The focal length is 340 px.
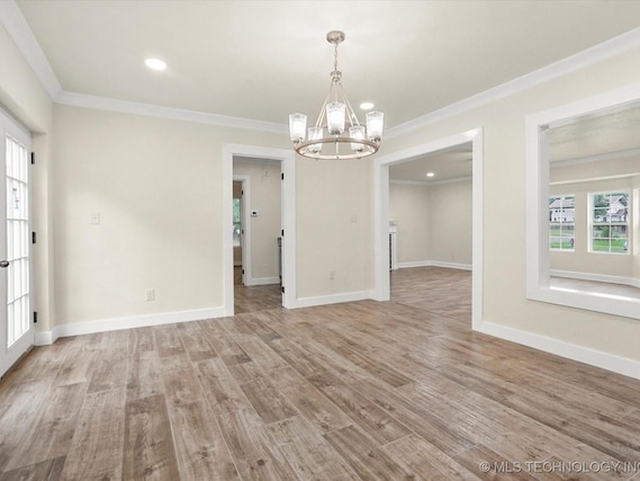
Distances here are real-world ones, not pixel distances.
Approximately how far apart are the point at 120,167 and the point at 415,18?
3.32m

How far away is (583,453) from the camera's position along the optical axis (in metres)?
1.67

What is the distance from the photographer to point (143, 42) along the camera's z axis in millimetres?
2606

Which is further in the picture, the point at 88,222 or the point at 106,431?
the point at 88,222

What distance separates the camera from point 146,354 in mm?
3101

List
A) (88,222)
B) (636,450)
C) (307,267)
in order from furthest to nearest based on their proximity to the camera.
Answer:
(307,267) → (88,222) → (636,450)

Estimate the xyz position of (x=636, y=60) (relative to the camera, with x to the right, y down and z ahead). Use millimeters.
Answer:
(2320, -1320, 2500)

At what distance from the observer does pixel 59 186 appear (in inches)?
142

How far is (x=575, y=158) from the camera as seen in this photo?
6931 mm

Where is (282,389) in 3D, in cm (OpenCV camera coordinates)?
(-26, 104, 241)

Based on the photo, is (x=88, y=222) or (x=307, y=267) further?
(x=307, y=267)

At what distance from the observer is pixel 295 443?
5.88ft

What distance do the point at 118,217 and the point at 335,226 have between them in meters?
2.80

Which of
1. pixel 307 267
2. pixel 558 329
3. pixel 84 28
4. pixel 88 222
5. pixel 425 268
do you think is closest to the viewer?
pixel 84 28

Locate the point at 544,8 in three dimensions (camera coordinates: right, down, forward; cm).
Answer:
(144, -149, 219)

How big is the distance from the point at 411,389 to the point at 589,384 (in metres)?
1.28

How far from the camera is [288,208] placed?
4.79m

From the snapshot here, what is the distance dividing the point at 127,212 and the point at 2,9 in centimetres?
209

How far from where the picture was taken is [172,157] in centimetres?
412

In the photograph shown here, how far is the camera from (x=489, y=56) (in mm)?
2841

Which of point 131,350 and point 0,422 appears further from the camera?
point 131,350

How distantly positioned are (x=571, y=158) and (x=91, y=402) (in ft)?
27.9

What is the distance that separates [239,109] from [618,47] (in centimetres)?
353
